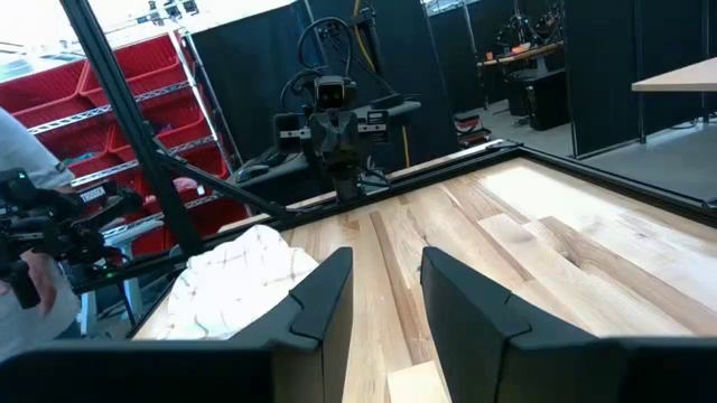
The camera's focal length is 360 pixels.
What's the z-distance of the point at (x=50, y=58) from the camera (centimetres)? Around 221.6 centimetres.
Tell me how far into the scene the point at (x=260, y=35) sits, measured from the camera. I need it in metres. Around 2.298 metres.
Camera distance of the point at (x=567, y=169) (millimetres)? Around 648 millimetres.
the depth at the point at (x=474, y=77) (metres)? Around 4.632 metres.
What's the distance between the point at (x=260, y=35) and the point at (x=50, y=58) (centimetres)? Around 128.5 centimetres.
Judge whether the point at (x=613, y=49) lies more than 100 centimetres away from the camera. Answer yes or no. Yes.
